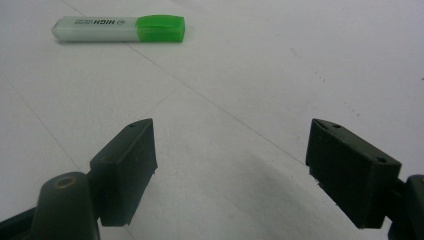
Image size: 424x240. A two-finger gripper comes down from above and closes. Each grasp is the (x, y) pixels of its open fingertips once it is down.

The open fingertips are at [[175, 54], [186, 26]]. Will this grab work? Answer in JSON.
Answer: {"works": false, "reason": "off_balance"}

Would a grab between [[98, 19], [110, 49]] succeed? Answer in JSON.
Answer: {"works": true}

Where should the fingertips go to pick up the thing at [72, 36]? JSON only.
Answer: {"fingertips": [[105, 59], [132, 13]]}

